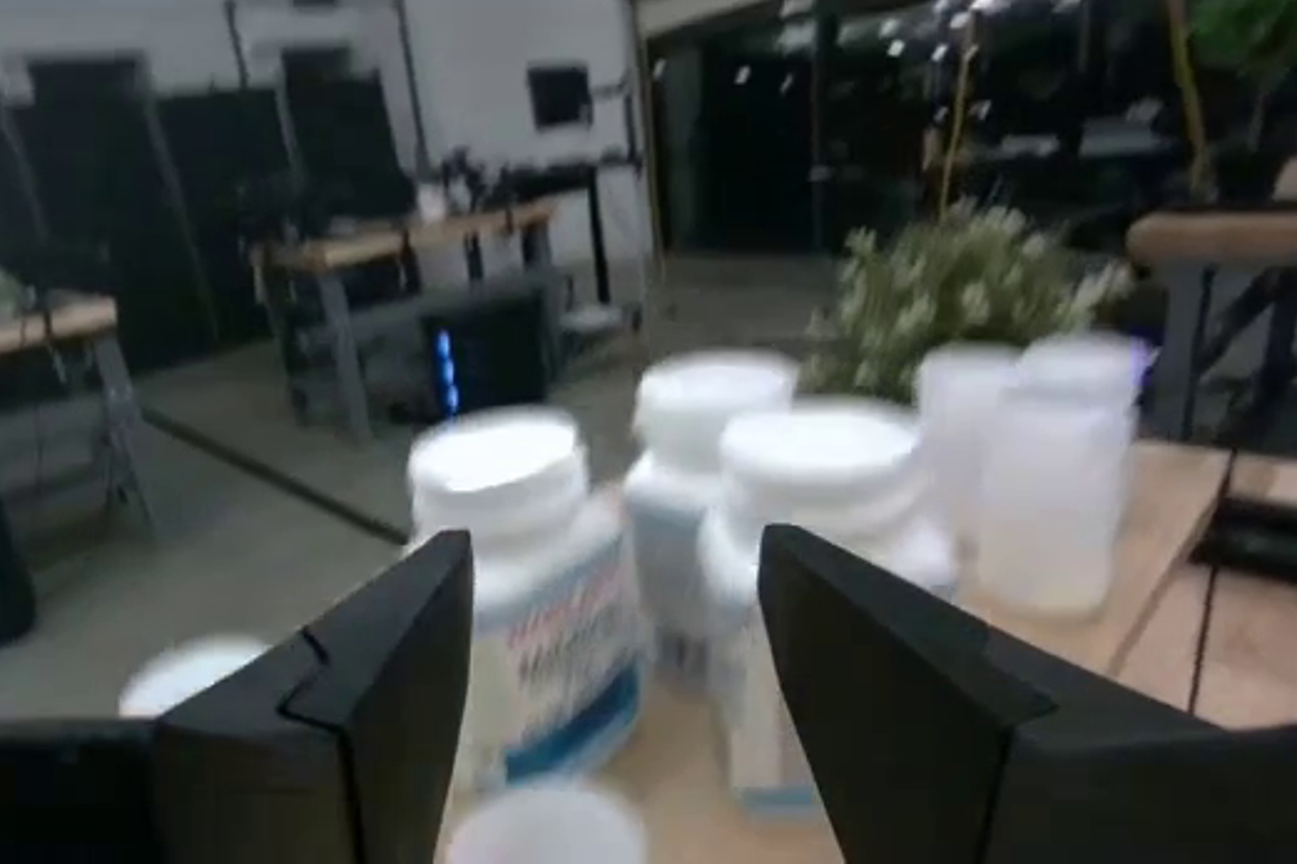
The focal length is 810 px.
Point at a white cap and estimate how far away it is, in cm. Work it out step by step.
Location: (551, 822)
Opposite edges: (461, 822), (641, 822)
Size in the image = 641 - 461 = 180 px
Physical size ≈ 2.4 cm
Distance from the camera = focal length · physical size / size in the image = 810 · 2.4 / 180 = 10.8 cm
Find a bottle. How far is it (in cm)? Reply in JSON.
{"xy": [708, 387], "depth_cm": 20.5}
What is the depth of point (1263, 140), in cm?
170.9
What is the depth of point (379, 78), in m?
4.560
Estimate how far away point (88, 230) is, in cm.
388.1
